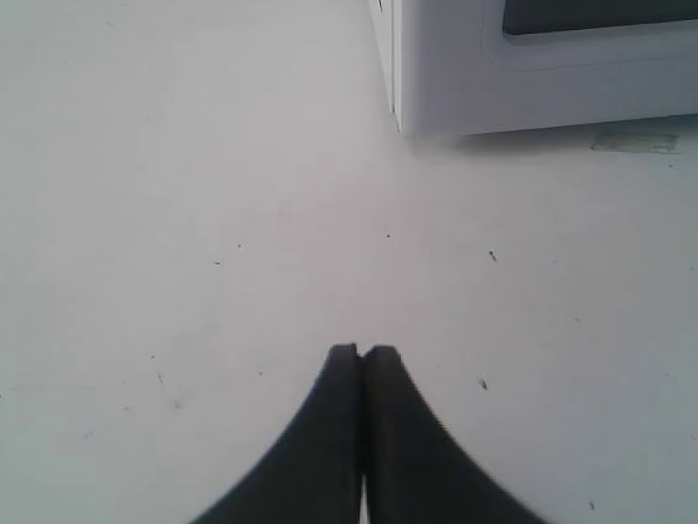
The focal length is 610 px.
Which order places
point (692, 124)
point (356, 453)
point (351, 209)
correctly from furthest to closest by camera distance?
point (692, 124) → point (351, 209) → point (356, 453)

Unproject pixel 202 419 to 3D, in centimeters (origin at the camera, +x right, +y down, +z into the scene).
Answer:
(-6.0, 6.4, 25.9)

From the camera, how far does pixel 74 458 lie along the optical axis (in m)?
0.25

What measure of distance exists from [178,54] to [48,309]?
266mm

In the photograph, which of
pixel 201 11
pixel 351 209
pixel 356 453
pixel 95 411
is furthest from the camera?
pixel 201 11

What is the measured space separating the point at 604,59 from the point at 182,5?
1.285 feet

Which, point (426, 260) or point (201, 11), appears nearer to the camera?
point (426, 260)

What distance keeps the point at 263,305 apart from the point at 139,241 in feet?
0.28

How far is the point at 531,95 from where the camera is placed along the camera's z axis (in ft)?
1.14

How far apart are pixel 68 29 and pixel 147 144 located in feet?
0.69

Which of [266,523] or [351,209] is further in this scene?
[351,209]

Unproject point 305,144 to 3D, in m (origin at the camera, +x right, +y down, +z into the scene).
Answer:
(-0.028, -0.076, 0.396)

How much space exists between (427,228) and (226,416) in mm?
146

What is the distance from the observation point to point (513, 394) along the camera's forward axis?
26.2cm

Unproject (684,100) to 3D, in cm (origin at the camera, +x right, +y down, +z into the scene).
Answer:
(19.8, -9.5, 36.1)

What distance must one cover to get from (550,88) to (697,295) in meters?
0.13

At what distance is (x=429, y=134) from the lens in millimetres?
360

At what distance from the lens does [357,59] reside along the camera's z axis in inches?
18.69

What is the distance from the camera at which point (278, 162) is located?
0.38m

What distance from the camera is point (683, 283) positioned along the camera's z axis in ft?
0.99

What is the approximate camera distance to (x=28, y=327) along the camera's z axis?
297mm

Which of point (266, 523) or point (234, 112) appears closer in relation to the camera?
point (266, 523)

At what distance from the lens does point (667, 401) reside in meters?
0.26
